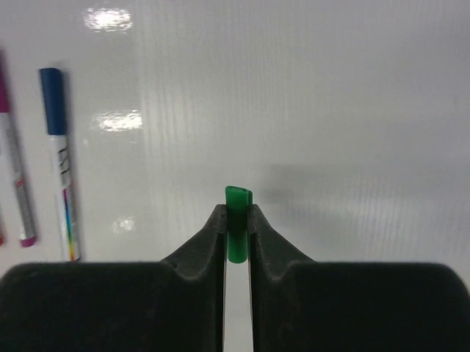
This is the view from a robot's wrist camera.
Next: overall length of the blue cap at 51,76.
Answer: 1.6 inches
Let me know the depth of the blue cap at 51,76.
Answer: 7.0 inches
